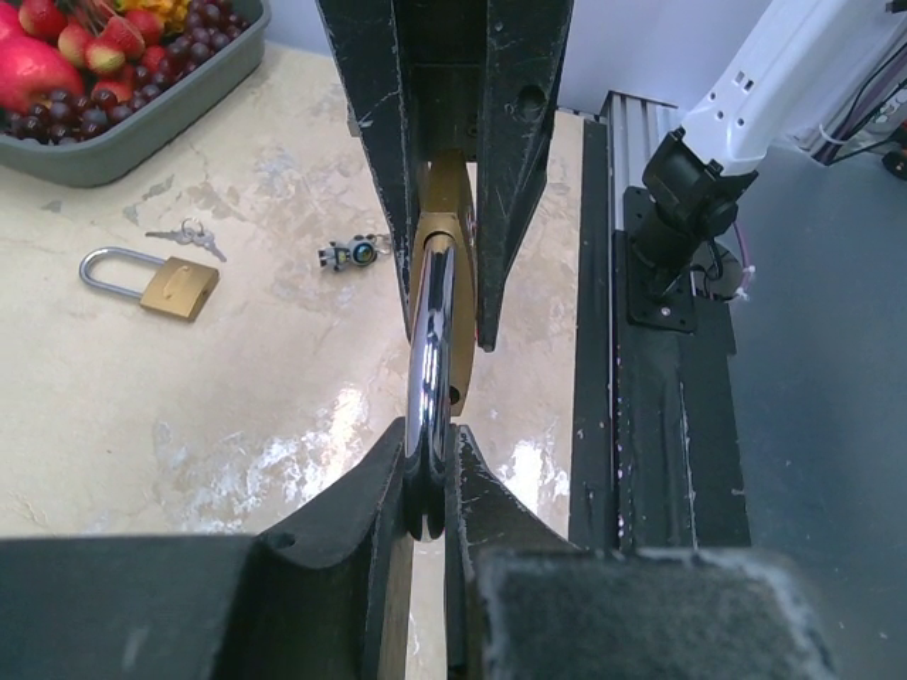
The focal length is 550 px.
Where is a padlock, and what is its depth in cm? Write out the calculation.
Location: (180, 286)
Edge pixels: (82, 260), (208, 296)
Size in pixels = √((208 − 82)² + (296 − 260)²) = 131 px
True size ≈ 12.3 cm
Distance = focal length × true size / size in pixels = 550 × 12.3 / 131 = 51.6 cm
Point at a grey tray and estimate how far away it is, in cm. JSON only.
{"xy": [99, 162], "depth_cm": 51.7}
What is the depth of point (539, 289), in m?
0.56
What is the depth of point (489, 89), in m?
0.15
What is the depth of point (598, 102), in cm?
78.0
